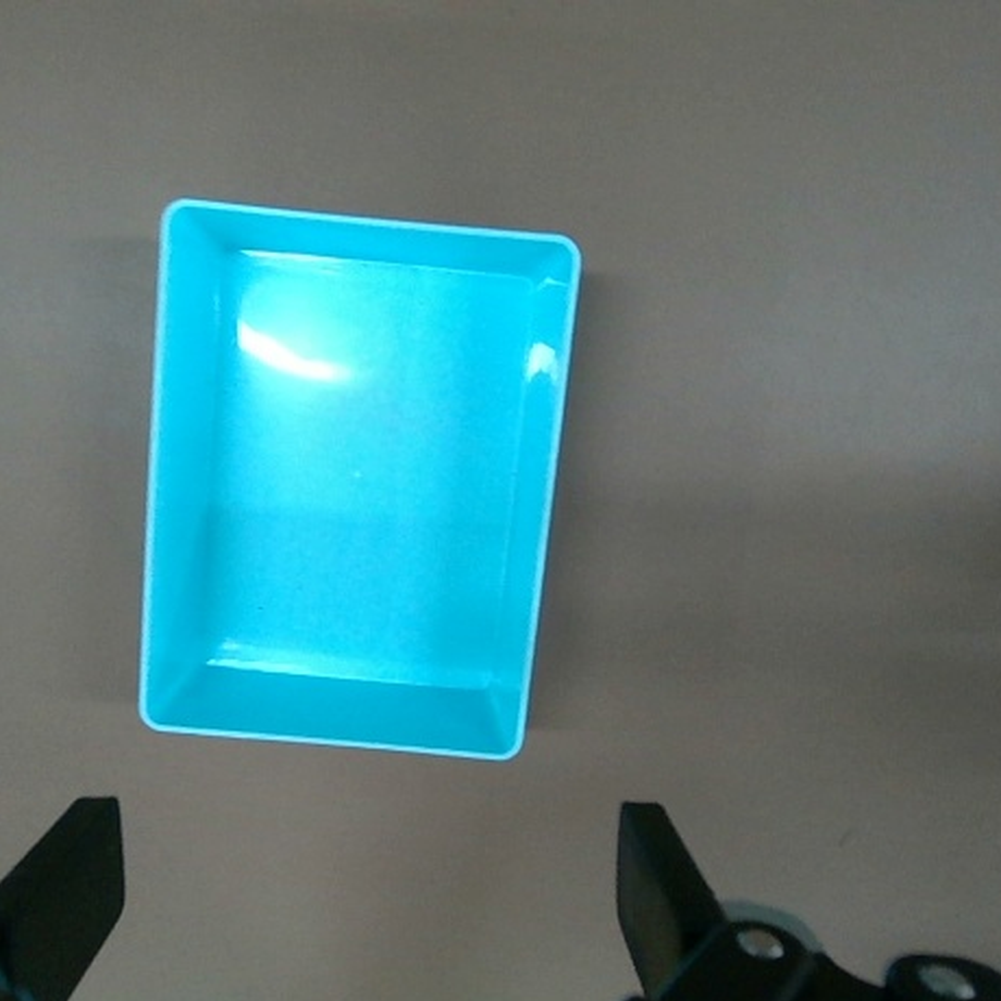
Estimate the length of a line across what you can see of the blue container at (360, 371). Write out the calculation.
Real size ≈ 32.7 cm
Edges: (325, 743), (373, 220)
Apparent size = √((373 − 325)² + (743 − 220)²) = 525 px
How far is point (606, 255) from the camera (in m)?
0.583
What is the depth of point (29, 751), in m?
0.631
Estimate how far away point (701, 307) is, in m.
0.590
